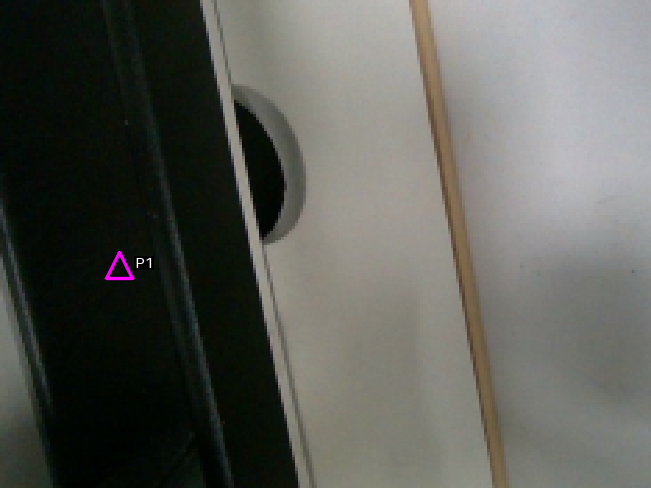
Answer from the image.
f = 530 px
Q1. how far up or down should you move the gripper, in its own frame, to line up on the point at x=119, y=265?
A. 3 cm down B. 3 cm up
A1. B.

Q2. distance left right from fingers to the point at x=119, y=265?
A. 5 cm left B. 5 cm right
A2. A.

